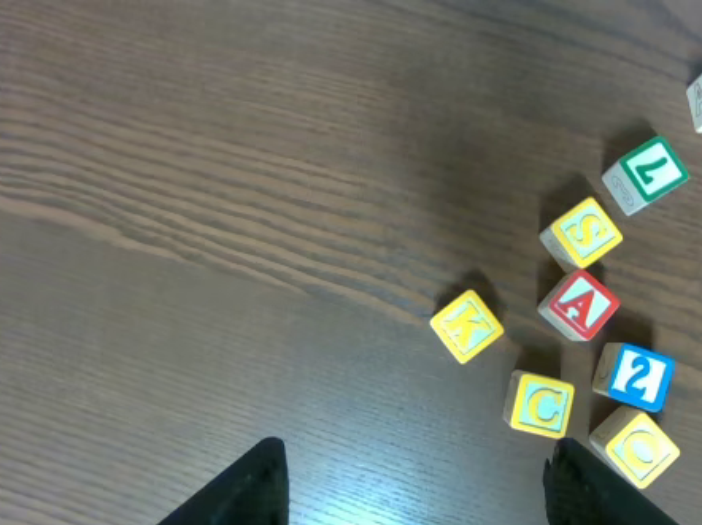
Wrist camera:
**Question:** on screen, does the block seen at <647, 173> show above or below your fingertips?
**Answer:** The block seen at <647, 173> appears above the fingertips in the image.

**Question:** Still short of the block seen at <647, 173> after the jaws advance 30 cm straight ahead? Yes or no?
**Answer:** no

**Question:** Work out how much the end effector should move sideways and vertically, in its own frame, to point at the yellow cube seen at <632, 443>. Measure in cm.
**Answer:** Aligning the claw with the yellow cube seen at <632, 443> in the gripper's own frame takes 11.7 cm to the right and 12.2 cm down.

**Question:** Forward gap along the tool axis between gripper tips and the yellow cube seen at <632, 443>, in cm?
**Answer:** The yellow cube seen at <632, 443> lies ahead of the gripper tips, along the gripper axis, by 13.7 cm.

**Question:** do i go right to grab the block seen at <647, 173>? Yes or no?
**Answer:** yes

